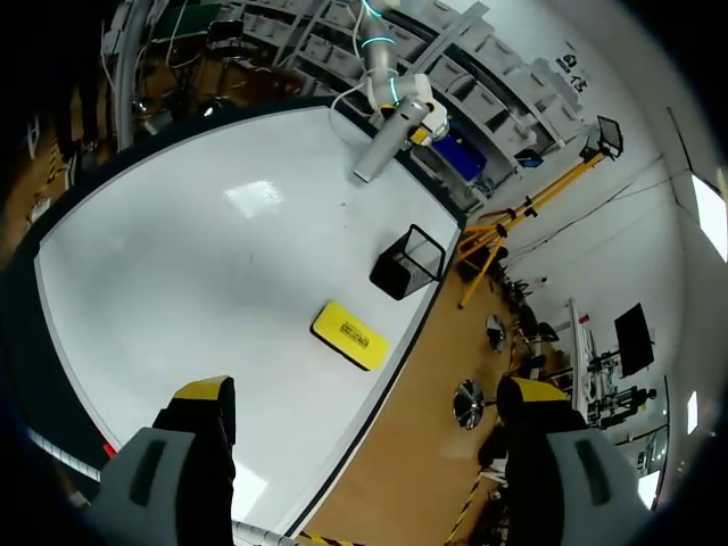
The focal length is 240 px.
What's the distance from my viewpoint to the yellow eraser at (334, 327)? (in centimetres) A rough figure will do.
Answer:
Roughly 32 cm
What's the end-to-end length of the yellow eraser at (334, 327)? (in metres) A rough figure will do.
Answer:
Roughly 0.11 m
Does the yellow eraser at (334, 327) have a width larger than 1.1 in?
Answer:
Yep
